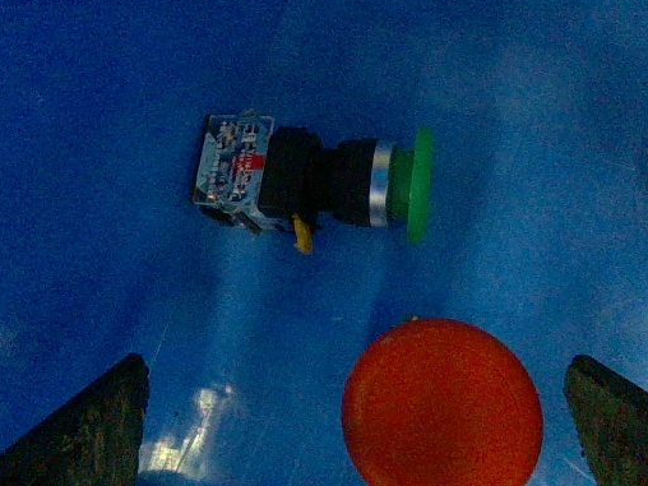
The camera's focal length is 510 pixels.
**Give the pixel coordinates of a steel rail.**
I can't spot any steel rail.

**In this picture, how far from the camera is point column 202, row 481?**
About 16.9 cm from the camera.

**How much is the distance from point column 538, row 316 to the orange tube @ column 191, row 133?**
I can't spot any orange tube.

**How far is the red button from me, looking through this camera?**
9.1 cm, roughly.

